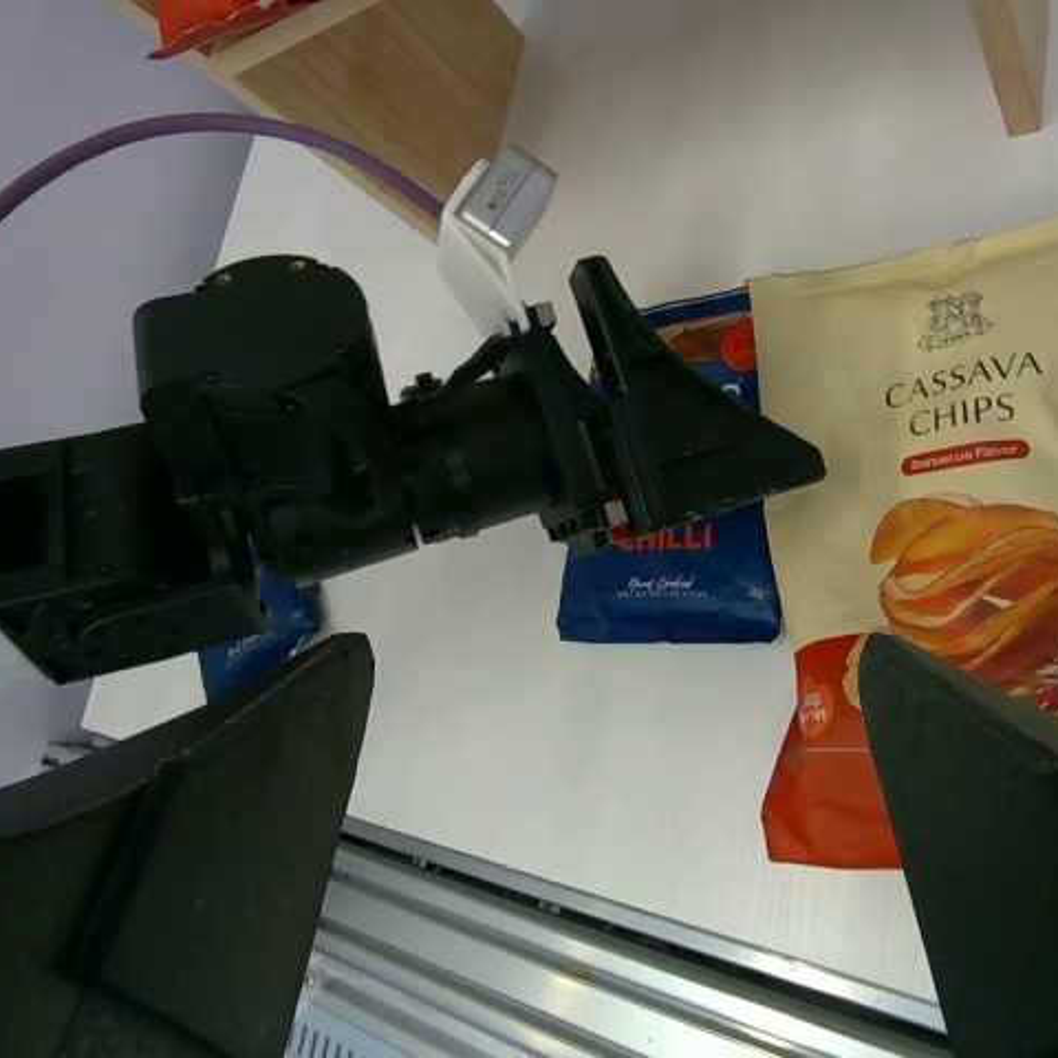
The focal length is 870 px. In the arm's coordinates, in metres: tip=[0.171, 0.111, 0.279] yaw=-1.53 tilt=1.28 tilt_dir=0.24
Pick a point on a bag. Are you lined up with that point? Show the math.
Bag: pixel (992, 391)
Spot straight below the gripper: (980, 765)
Gap right in the image ≈ 0.035 m
Gap up in the image ≈ 0.145 m
Image right, in the arm's axes = (cos(yaw), sin(yaw)) = (cos(-1.53), sin(-1.53)) = (0.041, -0.999)
Image up, in the arm's axes = (-sin(yaw), cos(yaw)) = (0.999, 0.041)
Move = gap right × image right + gap up × image up = 0.035 × (0.041, -0.999) + 0.145 × (0.999, 0.041) = (0.146, -0.029) m
New position = tip + move = (0.171, 0.111) + (0.146, -0.029) = (0.317, 0.082) m
Length of the move = √(0.146² + (-0.029)²) = 0.149 m
Lined up (within 0.02 m)? 0.149 ≥ 0.02, so no
